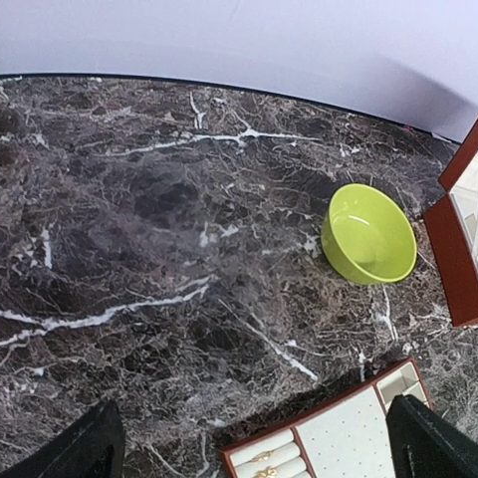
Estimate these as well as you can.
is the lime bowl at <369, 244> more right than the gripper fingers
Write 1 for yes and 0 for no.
1
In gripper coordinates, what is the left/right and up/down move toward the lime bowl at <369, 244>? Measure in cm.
Shift 13.4 cm to the right and 7.0 cm down.
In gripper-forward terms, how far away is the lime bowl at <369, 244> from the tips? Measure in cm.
About 27.9 cm, forward only.
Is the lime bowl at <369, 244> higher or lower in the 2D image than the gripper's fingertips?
In the 2D image, the lime bowl at <369, 244> appears higher than the gripper's fingertips.
